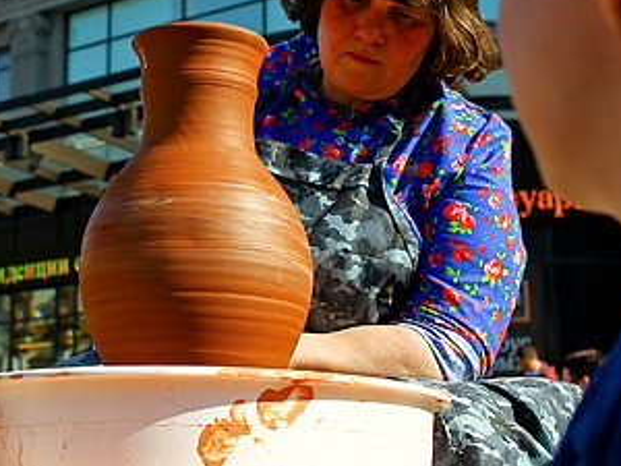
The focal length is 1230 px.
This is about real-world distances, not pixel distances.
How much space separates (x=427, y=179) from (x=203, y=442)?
133 cm

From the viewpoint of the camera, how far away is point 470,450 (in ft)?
9.27

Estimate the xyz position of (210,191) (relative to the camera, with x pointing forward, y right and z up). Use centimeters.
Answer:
(243, -20, 8)

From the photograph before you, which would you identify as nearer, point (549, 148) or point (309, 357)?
point (549, 148)

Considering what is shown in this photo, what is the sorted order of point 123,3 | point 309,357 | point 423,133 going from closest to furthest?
point 309,357 < point 423,133 < point 123,3

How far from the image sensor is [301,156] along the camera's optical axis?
10.8 feet

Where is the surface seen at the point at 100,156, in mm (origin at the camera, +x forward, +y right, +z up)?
(18723, -3232, 1174)

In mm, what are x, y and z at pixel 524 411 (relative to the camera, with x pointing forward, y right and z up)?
(3087, 516, -427)

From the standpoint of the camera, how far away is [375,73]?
3231 mm

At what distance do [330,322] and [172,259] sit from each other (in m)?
0.90

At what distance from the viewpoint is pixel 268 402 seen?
213 centimetres

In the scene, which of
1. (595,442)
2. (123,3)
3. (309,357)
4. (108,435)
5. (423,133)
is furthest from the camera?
(123,3)

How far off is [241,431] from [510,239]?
132 centimetres

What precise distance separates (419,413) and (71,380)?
68cm

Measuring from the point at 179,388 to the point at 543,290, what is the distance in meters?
14.7

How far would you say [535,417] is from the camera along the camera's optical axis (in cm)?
308

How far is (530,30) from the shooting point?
114 cm

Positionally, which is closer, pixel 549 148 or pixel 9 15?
pixel 549 148

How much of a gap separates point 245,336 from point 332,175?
93 cm

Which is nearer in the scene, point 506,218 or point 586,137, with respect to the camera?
point 586,137

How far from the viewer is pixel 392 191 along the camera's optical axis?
321 cm

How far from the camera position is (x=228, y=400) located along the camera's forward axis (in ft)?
6.89

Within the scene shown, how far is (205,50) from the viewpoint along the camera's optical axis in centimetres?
255
